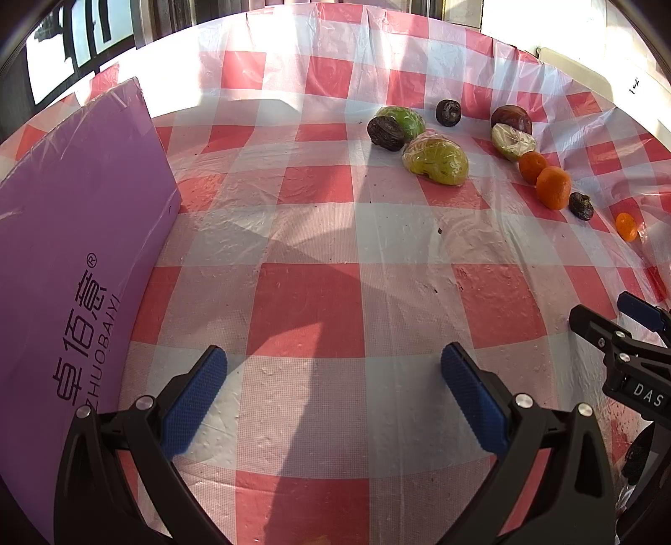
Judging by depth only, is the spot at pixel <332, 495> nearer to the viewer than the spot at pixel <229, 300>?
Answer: Yes
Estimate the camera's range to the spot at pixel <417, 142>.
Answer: Roughly 19.7 cm
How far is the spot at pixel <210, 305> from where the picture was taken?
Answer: Roughly 13.2 cm
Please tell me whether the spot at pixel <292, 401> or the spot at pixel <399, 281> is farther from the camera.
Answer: The spot at pixel <399, 281>
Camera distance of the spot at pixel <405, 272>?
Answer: Roughly 14.4 cm
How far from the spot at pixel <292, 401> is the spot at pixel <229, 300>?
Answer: Roughly 6.5 cm
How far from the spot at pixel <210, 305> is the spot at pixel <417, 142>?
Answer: Roughly 20.5 cm
